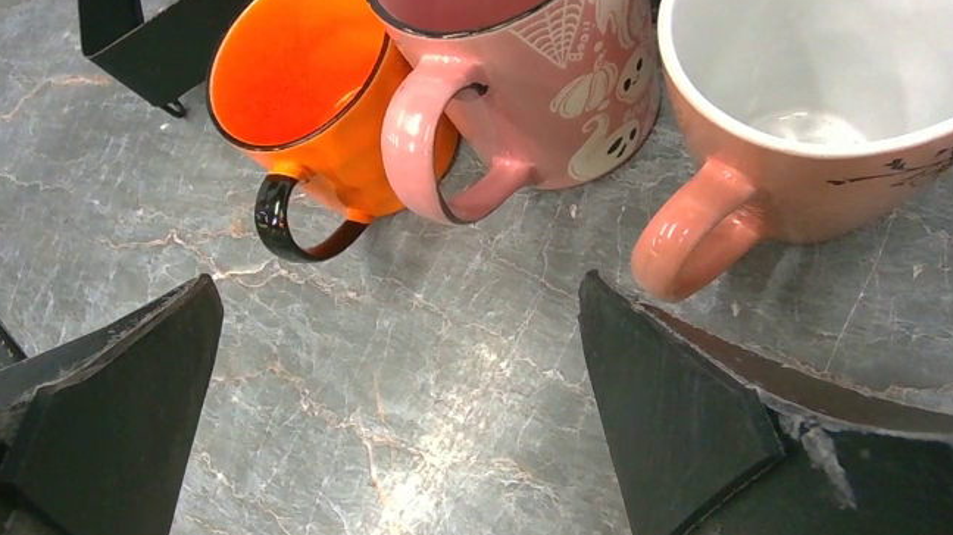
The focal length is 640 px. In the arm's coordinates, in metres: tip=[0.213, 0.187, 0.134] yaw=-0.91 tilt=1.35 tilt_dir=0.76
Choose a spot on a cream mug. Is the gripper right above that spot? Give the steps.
Cream mug: pixel (846, 3)
Spot straight below the gripper: (527, 382)
Offset right in the image ~ 0.124 m
Offset up in the image ~ 0.092 m
Image right, in the arm's axes = (cos(yaw), sin(yaw)) = (cos(-0.91), sin(-0.91)) = (0.614, -0.790)
Image up, in the arm's axes = (-sin(yaw), cos(yaw)) = (0.790, 0.614)
Move = offset right * image right + offset up * image up = 0.124 * (0.614, -0.790) + 0.092 * (0.790, 0.614) = (0.149, -0.041) m
Goal = tip + move = (0.213, 0.187) + (0.149, -0.041) = (0.362, 0.146) m
Length of the move = sqrt(0.149**2 + (-0.041)**2) = 0.155 m
Lined up (within 0.02 m)? 0.155 >= 0.02, so no
